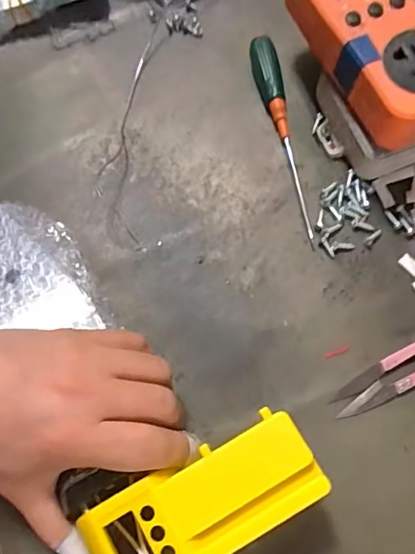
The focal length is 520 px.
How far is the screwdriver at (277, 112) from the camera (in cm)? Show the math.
Edge pixels: (260, 36), (313, 247)
Actual size parallel to the image plane ≈ 13.8 cm
Apparent size = √((313 − 260)² + (247 − 36)²) = 218 px
Distance = focal length × actual size / apparent size = 520 × 13.8 / 218 = 32.9 cm
